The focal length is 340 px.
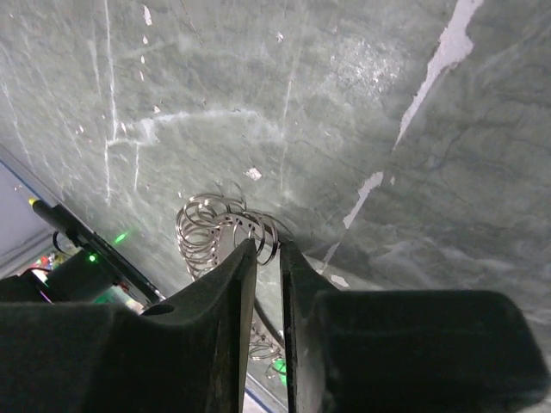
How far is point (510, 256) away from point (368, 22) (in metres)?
0.071

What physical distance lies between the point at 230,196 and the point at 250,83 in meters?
0.065

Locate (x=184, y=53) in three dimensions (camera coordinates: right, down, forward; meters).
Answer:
(-0.036, -0.055, 0.124)

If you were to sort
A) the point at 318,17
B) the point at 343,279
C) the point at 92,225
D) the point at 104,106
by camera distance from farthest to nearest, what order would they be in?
the point at 92,225
the point at 104,106
the point at 343,279
the point at 318,17

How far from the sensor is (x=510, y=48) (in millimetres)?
65

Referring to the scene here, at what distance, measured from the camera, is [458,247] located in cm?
9.9

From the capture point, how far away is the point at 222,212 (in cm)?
17.6

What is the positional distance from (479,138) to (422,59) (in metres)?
0.023

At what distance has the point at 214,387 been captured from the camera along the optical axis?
0.067m

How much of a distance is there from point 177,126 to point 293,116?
70 millimetres

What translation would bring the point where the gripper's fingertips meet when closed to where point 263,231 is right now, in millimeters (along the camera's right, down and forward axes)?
(-5, -4, 8)

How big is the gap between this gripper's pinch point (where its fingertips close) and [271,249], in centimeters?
1.6

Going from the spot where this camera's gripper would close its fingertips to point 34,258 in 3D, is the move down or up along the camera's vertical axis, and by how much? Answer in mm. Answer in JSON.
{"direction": "down", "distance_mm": 95}

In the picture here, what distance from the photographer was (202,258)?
0.722ft

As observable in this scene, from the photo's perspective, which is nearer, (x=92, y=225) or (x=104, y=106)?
(x=104, y=106)

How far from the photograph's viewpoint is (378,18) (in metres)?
0.076

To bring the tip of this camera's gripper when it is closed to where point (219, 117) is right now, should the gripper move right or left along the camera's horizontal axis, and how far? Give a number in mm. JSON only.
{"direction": "left", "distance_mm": 22}

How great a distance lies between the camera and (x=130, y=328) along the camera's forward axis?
0.118ft

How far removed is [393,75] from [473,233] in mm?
49

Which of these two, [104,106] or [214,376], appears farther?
[104,106]

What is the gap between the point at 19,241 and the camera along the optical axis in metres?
0.688

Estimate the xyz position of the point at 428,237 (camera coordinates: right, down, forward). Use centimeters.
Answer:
(4.5, 1.0, 10.4)

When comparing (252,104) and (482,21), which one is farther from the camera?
(252,104)

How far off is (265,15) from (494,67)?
0.060 metres

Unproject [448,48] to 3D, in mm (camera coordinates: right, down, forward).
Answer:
(35, -33, 71)

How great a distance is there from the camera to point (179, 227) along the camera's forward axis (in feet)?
0.705

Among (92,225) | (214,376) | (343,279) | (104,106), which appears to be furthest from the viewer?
(92,225)
